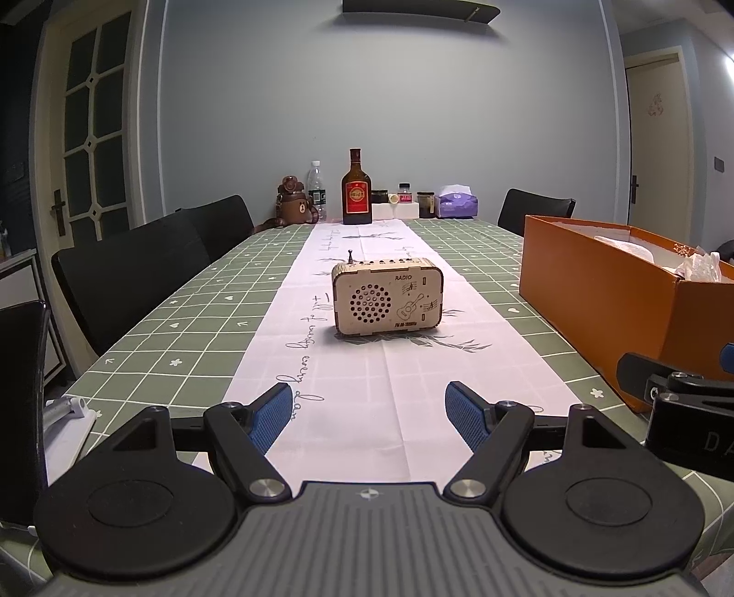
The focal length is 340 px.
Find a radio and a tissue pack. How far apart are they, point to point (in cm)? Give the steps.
Radio: pixel (387, 298), depth ≈ 35.5 cm
Tissue pack: pixel (456, 202), depth ≈ 119.4 cm
Gap in the image plane ≈ 48.2 cm
Depth gap = 119.4 - 35.5 = 83.9 cm
Total distance = √(gap in the image plane² + depth gap²) = √(48.2² + 83.9²) = 96.8 cm
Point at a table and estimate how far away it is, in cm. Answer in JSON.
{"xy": [174, 330], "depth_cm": 38.8}
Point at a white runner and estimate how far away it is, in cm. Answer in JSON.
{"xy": [367, 395], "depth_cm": 27.3}
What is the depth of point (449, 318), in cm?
40.4
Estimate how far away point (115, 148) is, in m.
1.161
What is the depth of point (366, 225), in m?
1.096
